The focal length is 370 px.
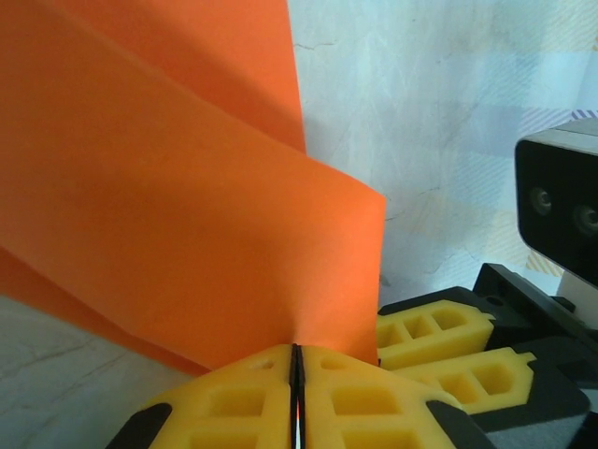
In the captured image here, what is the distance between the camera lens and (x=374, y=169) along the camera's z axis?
0.122m

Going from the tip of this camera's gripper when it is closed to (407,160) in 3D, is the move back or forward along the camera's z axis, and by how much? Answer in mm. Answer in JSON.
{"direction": "forward", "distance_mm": 48}

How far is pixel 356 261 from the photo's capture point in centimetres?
9.7

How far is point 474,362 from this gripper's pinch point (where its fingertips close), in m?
0.057

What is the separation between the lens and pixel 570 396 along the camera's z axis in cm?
9.6

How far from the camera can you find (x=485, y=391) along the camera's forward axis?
10.1 centimetres

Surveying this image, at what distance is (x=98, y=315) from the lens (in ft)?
0.205

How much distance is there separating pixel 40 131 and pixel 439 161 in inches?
6.17

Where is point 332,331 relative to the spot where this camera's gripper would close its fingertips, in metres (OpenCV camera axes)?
(0.010, -0.006, 0.007)

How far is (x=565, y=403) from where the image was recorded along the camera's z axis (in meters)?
0.094

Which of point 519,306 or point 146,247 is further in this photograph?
point 519,306

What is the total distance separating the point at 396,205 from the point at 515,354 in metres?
0.064

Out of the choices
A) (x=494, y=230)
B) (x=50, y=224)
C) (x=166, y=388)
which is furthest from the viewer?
(x=494, y=230)

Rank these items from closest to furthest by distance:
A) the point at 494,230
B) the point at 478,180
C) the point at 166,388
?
1. the point at 166,388
2. the point at 478,180
3. the point at 494,230

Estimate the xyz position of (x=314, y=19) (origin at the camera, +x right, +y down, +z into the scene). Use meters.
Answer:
(0.005, -0.047, 0.083)

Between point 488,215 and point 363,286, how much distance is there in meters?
0.215

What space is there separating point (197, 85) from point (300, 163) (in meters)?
0.025

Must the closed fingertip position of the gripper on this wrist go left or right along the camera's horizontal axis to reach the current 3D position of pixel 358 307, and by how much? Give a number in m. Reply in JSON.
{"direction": "right", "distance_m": 0.017}

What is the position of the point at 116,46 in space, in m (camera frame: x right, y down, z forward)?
(-0.026, -0.026, 0.053)

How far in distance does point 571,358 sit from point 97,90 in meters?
0.134

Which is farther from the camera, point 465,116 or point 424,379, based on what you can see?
point 465,116

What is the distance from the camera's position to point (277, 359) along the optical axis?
7.9cm

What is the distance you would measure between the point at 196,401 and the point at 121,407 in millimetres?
18

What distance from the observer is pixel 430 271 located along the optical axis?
0.651ft

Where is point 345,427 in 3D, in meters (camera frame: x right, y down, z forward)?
(0.008, 0.032, 0.058)

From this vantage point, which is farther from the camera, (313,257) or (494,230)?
(494,230)

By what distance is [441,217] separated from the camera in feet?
0.620
